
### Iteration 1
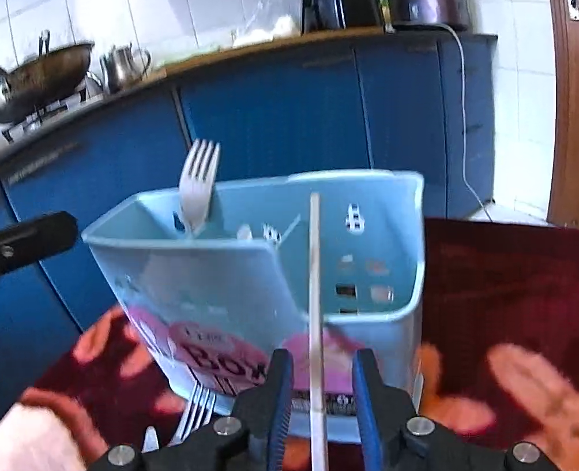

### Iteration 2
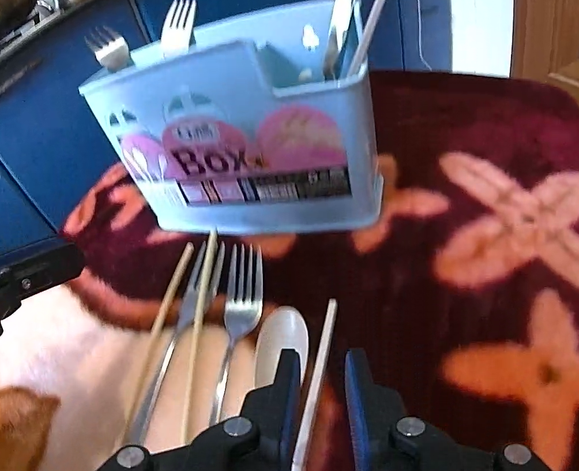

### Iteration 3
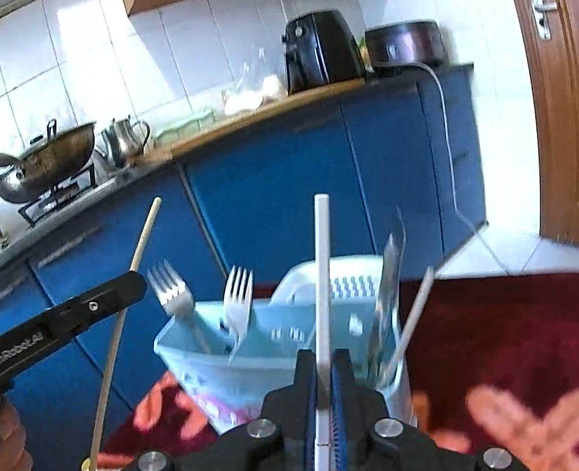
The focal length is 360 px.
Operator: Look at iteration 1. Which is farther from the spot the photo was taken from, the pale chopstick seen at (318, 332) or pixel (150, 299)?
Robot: pixel (150, 299)
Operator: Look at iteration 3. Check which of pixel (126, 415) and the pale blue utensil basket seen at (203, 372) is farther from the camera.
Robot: pixel (126, 415)

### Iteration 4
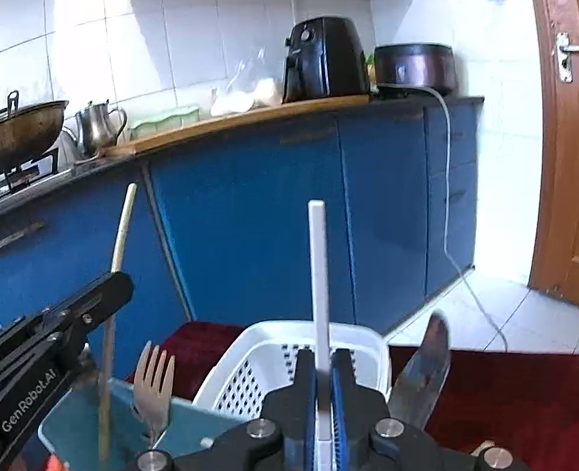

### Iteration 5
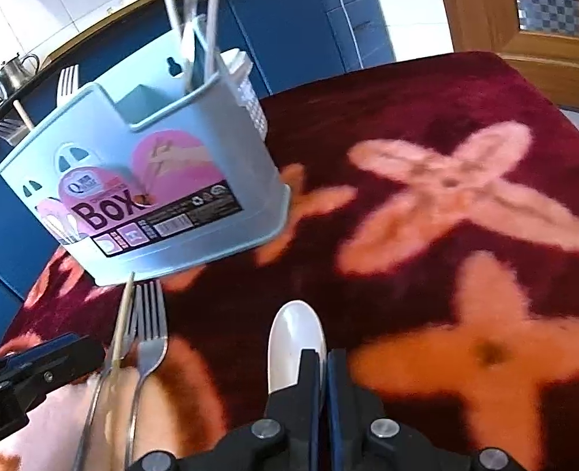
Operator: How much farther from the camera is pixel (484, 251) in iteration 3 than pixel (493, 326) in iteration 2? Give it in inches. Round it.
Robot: 48 inches
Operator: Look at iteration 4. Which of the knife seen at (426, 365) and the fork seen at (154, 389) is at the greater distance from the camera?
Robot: the fork

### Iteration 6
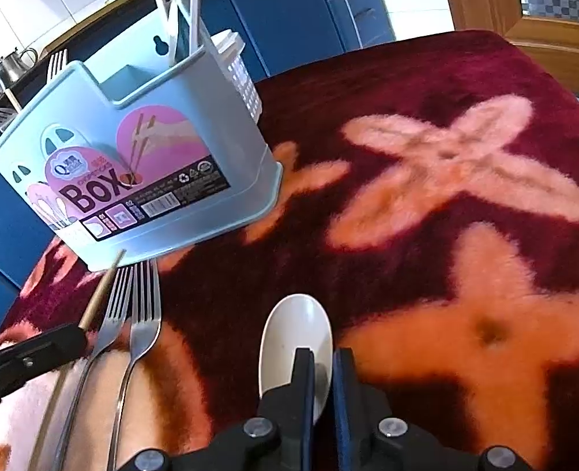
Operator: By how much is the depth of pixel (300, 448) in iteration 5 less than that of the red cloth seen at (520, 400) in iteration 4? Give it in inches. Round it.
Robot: 7 inches
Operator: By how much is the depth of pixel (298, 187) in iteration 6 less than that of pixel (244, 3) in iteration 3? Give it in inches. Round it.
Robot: 39 inches
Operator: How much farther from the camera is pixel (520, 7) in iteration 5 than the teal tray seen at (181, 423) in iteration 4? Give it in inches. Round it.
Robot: 28 inches
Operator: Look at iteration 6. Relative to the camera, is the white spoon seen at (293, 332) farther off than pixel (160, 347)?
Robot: no
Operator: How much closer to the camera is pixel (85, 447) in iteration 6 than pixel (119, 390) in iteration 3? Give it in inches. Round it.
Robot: 22 inches
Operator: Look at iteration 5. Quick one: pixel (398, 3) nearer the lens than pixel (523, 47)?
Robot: no
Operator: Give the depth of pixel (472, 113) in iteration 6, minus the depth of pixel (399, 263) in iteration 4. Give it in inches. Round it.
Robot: -36 inches
